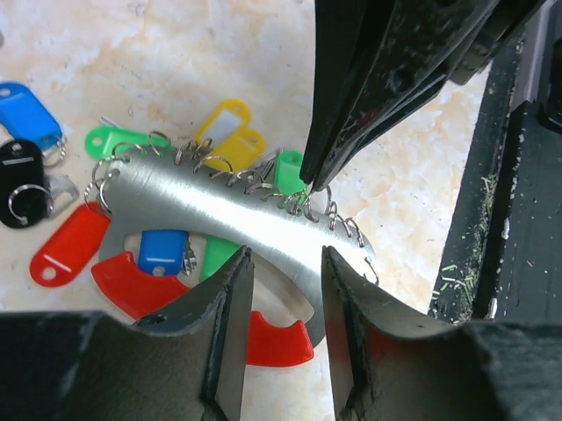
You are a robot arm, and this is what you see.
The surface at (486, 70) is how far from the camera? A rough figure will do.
Approximately 32 cm.

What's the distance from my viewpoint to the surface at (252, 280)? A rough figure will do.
Approximately 14 cm.

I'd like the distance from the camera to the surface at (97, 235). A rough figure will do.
Approximately 17 cm.

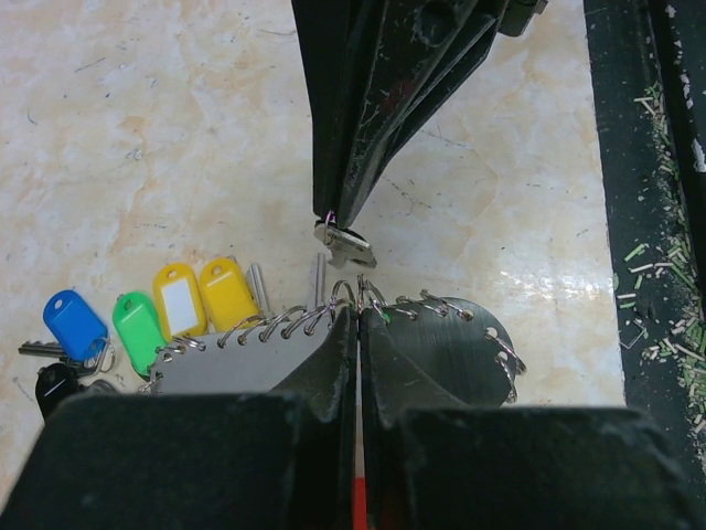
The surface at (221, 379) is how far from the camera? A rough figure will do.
Approximately 17 cm.

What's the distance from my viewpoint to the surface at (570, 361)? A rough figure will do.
Approximately 18 cm.

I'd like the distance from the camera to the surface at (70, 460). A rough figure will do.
Approximately 3 cm.

